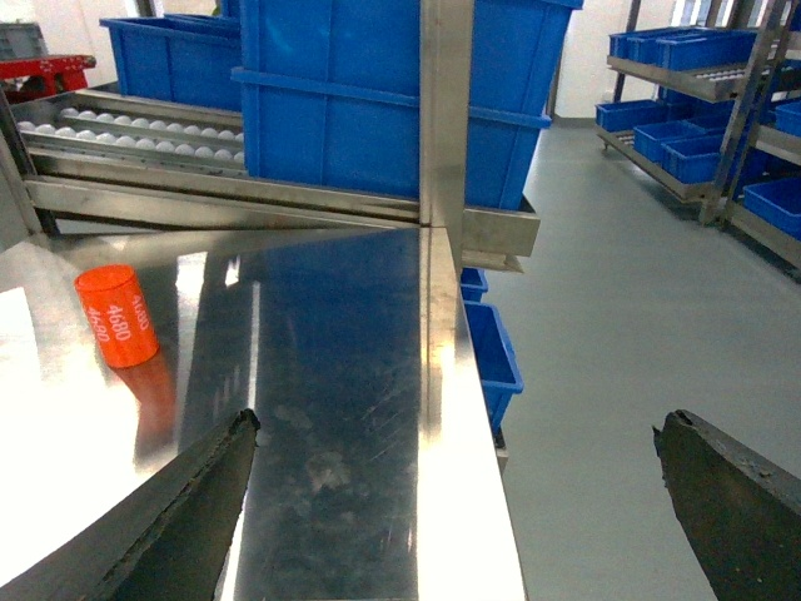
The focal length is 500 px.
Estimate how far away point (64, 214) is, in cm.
77.6
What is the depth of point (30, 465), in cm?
36.1
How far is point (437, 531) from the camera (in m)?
0.311
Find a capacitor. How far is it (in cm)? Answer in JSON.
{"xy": [117, 314], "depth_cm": 43.2}
